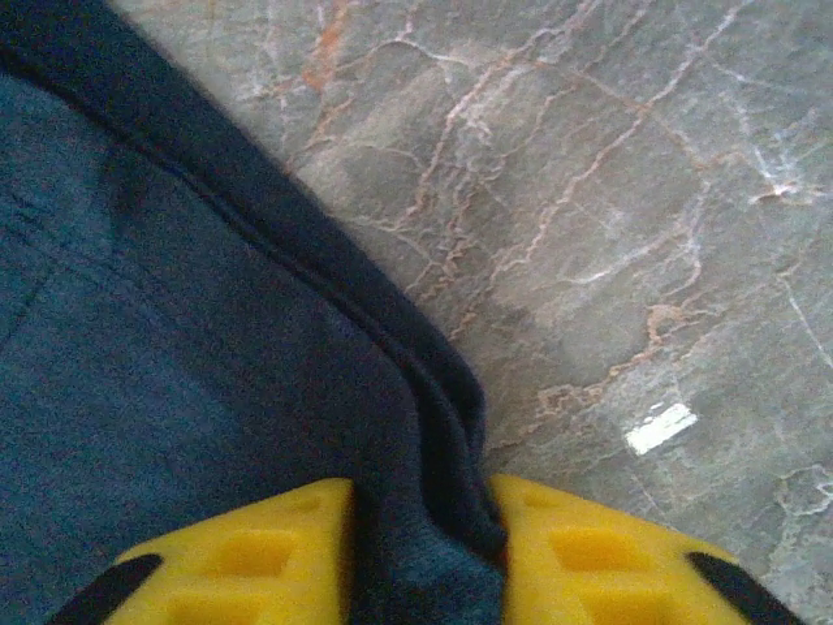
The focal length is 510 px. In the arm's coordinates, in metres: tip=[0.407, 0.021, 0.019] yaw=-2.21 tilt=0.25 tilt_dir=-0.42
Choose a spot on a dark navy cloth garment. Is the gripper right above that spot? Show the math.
Dark navy cloth garment: at (210, 357)
Spot straight below the gripper: (423, 499)
Offset right in the image: about -0.036 m
Offset up in the image: about 0.028 m
Image right, in the arm's axes = (cos(yaw), sin(yaw)) = (cos(-2.21), sin(-2.21)) = (-0.597, -0.803)
Image up, in the arm's axes = (-sin(yaw), cos(yaw)) = (0.803, -0.597)
Move = offset right * image right + offset up * image up = -0.036 * (-0.597, -0.803) + 0.028 * (0.803, -0.597) = (0.044, 0.012) m
Target = tip + move = (0.407, 0.021) + (0.044, 0.012) = (0.451, 0.033) m
Length of the move = sqrt(0.044^2 + 0.012^2) = 0.046 m
Lined up (within 0.02 m)? 0.046 >= 0.02, so no
